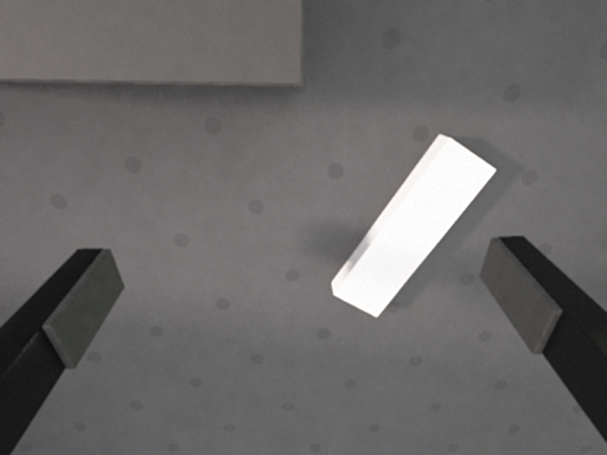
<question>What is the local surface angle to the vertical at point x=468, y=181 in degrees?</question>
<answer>approximately 90 deg</answer>
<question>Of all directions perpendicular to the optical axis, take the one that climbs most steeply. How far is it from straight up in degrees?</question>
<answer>approximately 68 deg</answer>
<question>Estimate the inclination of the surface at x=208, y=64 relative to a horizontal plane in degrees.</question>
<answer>approximately 0 deg</answer>
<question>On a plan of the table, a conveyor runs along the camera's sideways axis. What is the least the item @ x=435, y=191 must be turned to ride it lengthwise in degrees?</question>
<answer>approximately 59 deg</answer>
